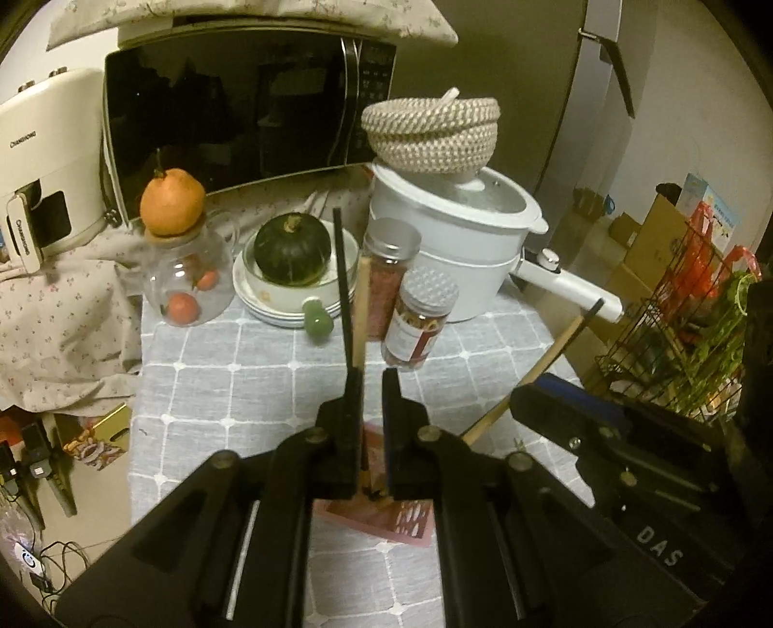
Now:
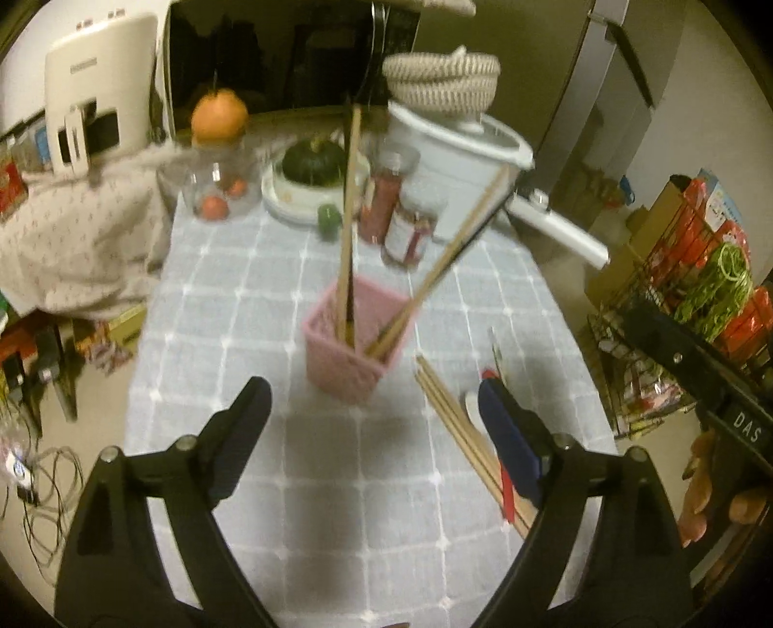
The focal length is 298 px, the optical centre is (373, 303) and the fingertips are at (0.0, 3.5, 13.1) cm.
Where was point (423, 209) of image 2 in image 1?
[430, 308]
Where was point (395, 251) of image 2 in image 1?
[400, 355]
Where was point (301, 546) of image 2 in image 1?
out of view
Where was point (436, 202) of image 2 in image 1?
[443, 295]
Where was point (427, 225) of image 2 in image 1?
[435, 325]
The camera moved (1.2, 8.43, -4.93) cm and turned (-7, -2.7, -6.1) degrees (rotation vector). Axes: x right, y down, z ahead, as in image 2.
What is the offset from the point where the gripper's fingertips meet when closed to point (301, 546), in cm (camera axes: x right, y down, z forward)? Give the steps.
Same point in image 1: out of view, so can't triangulate
Depth by eye ≈ 18.4 cm
Right of the camera ≈ -6.1 cm
Down from the camera ≈ 20.7 cm
From the fingertips = (right, down, depth) - fingertips = (-6.1, 20.7, 18.4) - (0.0, 3.5, 13.1) = (-6.1, 17.2, 5.3) cm
If I closed now, would that point be between the fingertips? no
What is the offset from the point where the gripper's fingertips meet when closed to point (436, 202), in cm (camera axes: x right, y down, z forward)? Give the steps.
Same point in image 1: (443, 295)
Lens distortion: too large to triangulate
Depth by eye ≈ 32.1 cm
Right of the camera ≈ 7.1 cm
Down from the camera ≈ -11.5 cm
From the fingertips = (right, down, depth) - fingertips = (7.1, -11.5, 32.1) - (0.0, 3.5, 13.1) = (7.1, -15.0, 19.0) cm
If I closed now, would that point be between the fingertips? no
